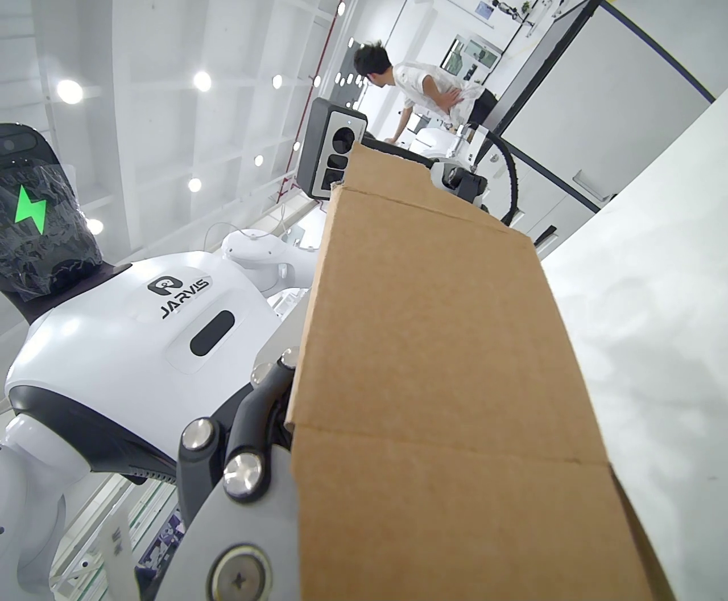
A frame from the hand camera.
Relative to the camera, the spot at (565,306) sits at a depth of 1.6 feet.
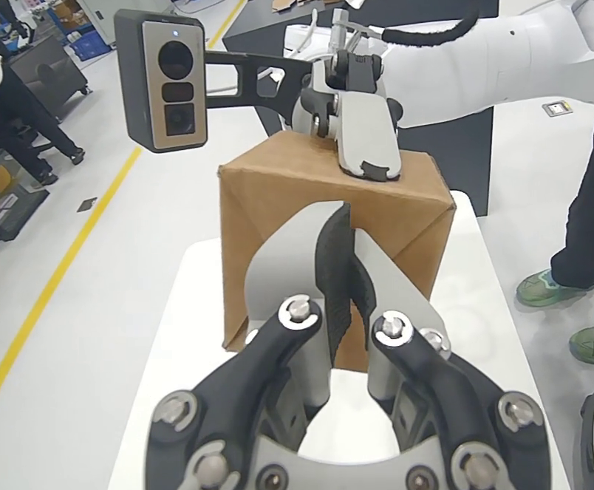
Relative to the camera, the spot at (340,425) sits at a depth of 1.5 feet.
